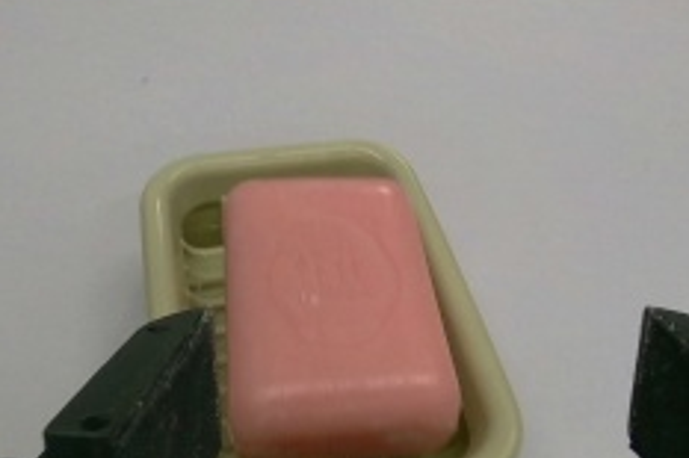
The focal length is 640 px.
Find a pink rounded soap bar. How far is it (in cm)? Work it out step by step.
Location: (341, 379)
Edges: (230, 323), (440, 319)
Span in the image = sqrt((440 - 230)^2 + (323 - 319)^2) = 210 px
Real span ≈ 5.1 cm
Depth = focal length * real span / span in the image = 640 * 5.1 / 210 = 15.5 cm
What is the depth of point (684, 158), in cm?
27.0
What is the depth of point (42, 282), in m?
0.208
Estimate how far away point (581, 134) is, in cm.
27.4
